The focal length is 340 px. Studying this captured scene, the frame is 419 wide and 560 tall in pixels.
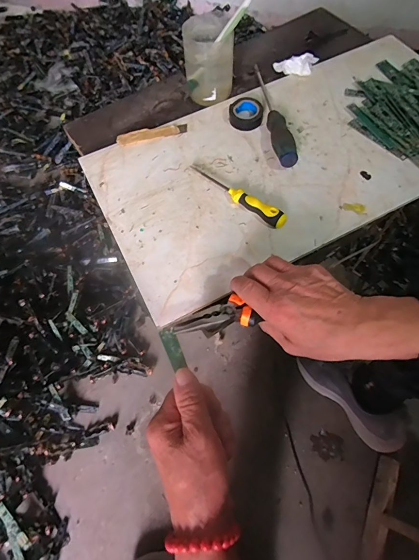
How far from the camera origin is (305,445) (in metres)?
0.733

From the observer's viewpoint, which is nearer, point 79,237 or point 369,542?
point 369,542

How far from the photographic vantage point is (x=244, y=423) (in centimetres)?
74.9

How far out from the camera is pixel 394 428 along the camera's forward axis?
622 mm

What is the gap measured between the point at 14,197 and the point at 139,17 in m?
0.785

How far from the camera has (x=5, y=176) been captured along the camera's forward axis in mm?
1003

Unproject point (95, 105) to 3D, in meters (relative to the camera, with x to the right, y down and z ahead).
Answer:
(-0.378, -0.579, 1.109)

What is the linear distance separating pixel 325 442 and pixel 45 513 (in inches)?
22.83

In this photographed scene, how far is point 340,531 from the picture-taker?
2.169ft

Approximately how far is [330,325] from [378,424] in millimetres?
443

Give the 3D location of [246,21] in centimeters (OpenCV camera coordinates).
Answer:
(12.6, -88.0, 113.0)

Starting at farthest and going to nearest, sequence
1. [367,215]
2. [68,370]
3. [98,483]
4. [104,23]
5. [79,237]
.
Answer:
[104,23], [79,237], [68,370], [98,483], [367,215]

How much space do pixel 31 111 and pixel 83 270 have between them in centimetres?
62.1

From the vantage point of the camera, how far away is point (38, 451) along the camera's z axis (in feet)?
2.355

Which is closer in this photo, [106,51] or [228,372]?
[228,372]

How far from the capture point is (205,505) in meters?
0.247

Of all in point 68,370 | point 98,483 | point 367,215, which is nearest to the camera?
point 367,215

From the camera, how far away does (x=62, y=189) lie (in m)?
0.963

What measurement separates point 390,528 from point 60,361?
72.0cm

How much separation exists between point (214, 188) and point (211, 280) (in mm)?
137

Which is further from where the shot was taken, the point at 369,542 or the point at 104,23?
the point at 104,23

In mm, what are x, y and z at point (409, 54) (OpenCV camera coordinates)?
(328, -371, 550)

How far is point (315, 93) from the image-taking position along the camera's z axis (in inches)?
21.07
